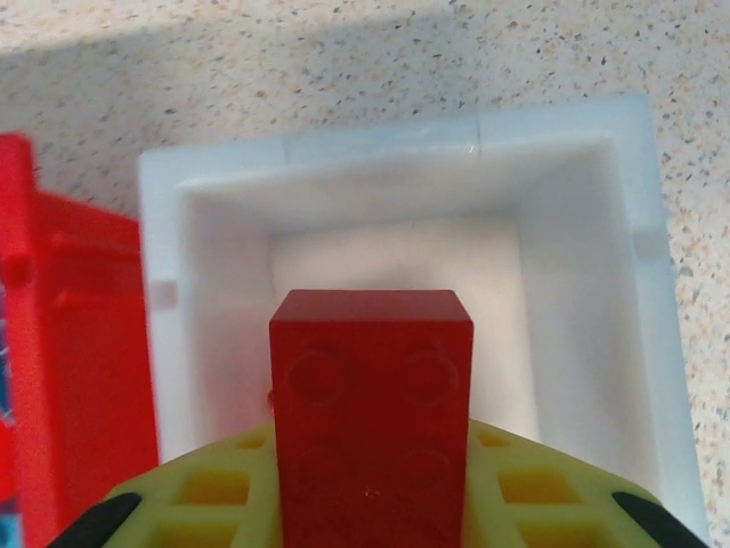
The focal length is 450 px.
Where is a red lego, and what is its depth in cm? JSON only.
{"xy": [371, 365], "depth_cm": 6.2}
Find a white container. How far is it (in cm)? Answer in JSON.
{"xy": [528, 211], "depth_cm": 16.1}
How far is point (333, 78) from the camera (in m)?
0.186
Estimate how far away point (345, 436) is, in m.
0.065
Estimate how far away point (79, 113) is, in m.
0.191
